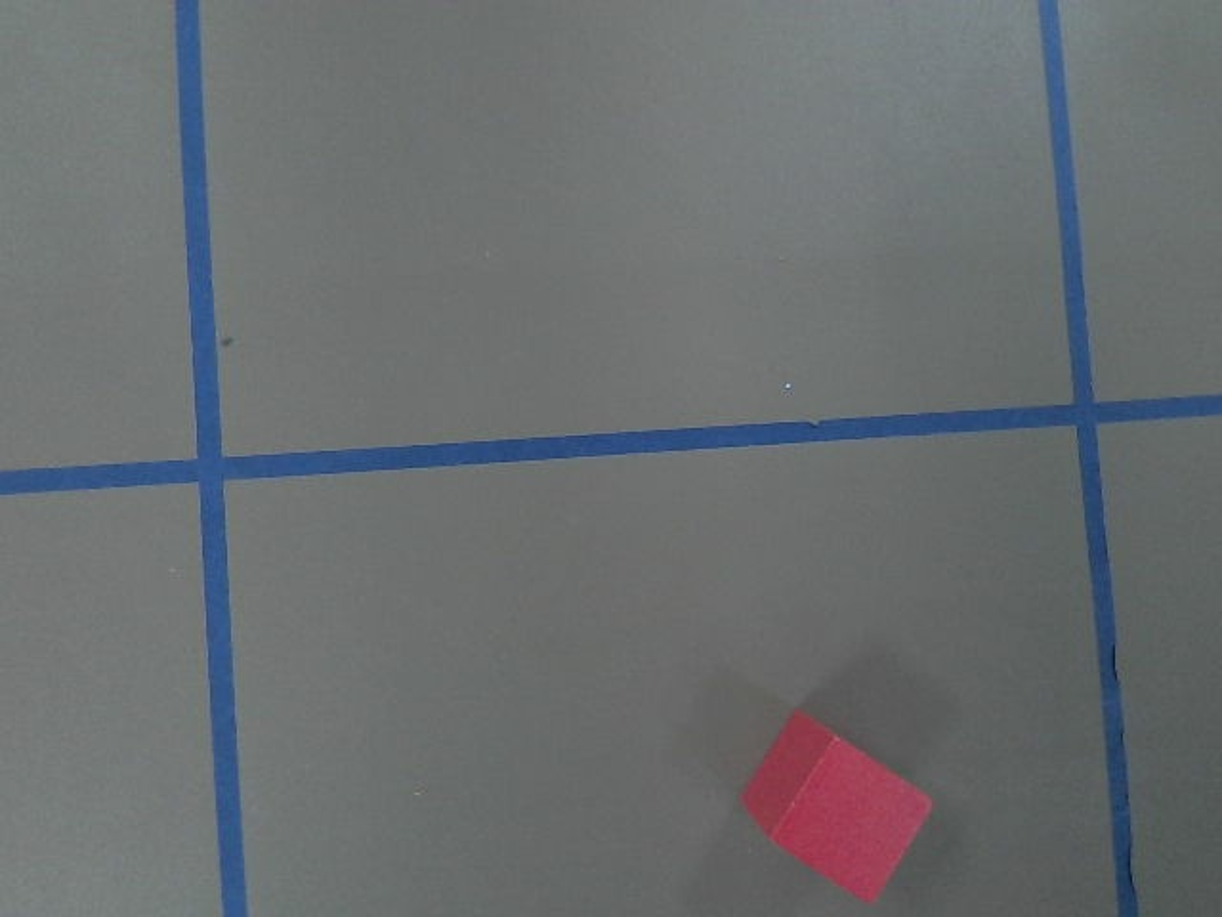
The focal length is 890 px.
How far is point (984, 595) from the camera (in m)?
0.417
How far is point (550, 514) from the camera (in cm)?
39.8
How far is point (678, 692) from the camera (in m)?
0.401
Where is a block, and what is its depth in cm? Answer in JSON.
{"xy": [821, 797], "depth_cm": 35.7}
